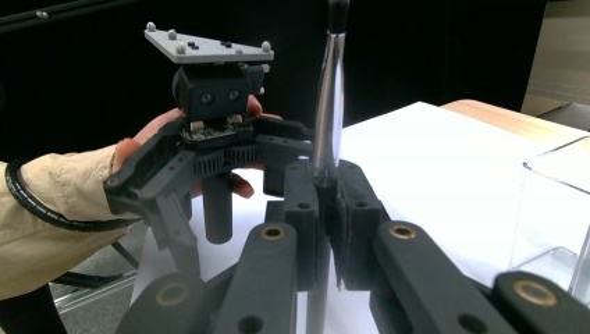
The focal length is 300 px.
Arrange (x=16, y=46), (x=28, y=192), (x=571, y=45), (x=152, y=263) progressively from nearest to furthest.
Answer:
(x=28, y=192)
(x=152, y=263)
(x=16, y=46)
(x=571, y=45)

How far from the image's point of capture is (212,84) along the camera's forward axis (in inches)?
7.48

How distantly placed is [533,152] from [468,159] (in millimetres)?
72

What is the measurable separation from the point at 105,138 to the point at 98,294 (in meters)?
0.80

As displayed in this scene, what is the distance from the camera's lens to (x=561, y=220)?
0.17m

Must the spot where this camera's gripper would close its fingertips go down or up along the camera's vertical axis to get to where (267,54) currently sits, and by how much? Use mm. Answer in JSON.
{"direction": "up", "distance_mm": 78}

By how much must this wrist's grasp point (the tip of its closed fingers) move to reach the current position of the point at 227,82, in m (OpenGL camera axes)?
(-0.052, 0.060, -0.083)

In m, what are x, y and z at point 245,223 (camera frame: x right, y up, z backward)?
(-0.059, -0.069, -0.365)

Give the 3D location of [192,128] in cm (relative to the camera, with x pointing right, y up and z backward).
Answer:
(-6.8, 2.5, -20.1)

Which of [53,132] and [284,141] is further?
[53,132]

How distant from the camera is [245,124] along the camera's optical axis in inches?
8.56

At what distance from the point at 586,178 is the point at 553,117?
187.6 cm

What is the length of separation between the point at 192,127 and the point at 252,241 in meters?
0.15

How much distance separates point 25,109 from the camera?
859mm

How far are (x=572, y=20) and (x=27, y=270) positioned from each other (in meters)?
1.75

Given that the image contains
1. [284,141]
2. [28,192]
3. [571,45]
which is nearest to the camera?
[284,141]

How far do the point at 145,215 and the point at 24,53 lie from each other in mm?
999

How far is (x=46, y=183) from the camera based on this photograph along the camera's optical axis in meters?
0.25

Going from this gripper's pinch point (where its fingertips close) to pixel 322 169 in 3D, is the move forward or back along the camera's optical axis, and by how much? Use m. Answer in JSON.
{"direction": "back", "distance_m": 0.021}

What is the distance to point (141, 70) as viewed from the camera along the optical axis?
36.45 inches

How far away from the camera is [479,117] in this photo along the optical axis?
512 mm

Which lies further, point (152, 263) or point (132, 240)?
point (132, 240)

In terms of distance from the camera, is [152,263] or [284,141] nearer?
[284,141]

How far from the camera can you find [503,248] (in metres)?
0.26

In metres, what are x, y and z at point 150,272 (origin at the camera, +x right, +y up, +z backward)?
(-0.155, -0.115, -0.326)

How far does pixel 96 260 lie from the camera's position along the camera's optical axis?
1513 mm

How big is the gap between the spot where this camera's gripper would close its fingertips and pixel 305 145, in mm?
105
